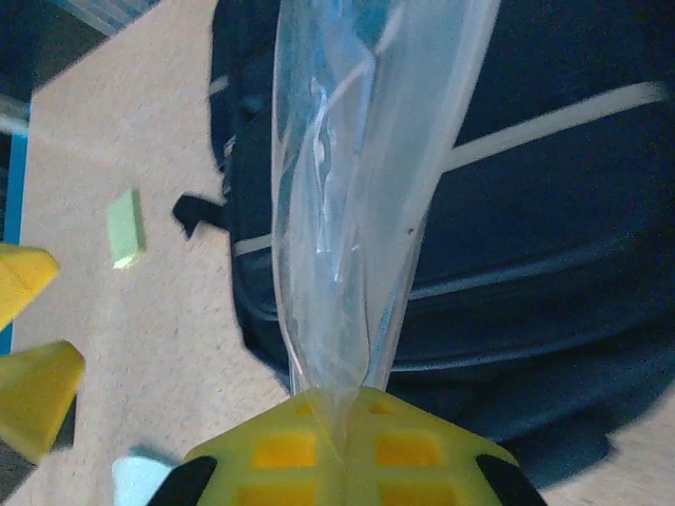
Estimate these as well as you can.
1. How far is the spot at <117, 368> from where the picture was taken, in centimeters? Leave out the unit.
46.6
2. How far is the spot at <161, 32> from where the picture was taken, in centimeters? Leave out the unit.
49.4
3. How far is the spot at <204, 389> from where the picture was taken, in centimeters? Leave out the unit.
38.7
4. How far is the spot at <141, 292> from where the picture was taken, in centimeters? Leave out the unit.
45.8
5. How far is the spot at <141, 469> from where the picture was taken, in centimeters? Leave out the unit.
40.1
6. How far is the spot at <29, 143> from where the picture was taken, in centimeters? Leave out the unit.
66.9
